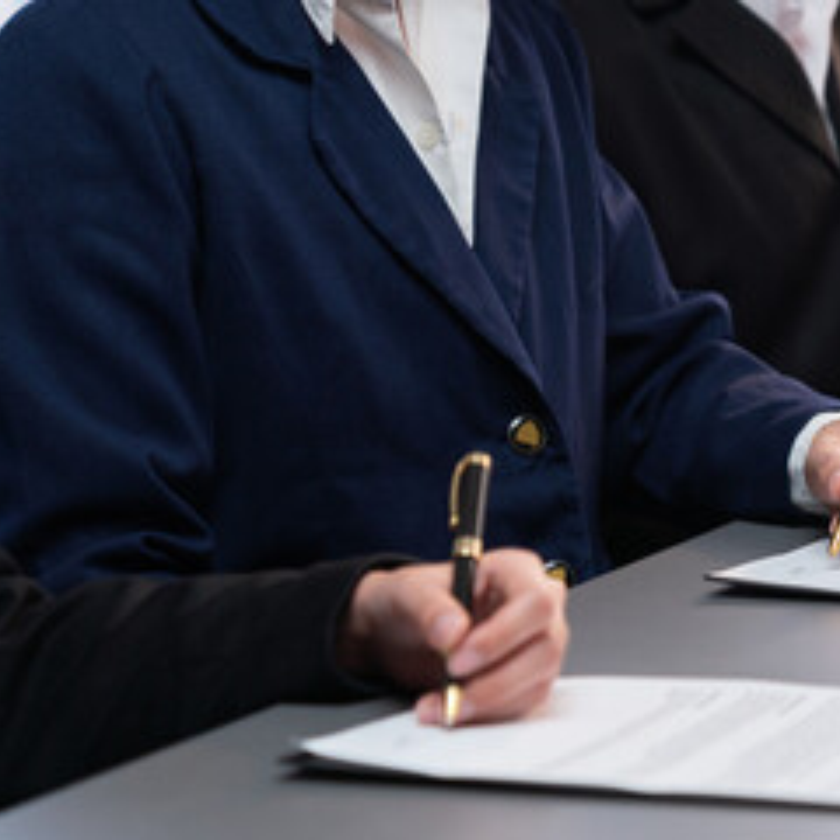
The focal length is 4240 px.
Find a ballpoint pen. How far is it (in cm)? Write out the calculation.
Location: (463, 551)
Opposite edges: (449, 726), (474, 453)
Apparent size = sqrt((474 - 449)^2 + (726 - 453)^2) = 274 px
Real size: about 12.3 cm
Distance from the camera = focal length * real size / apparent size = 4240 * 12.3 / 274 = 190.3 cm
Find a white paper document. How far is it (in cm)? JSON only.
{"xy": [757, 740], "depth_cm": 180.8}
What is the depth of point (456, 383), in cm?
236.9
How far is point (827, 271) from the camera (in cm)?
302.0
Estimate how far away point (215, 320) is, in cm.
229.6
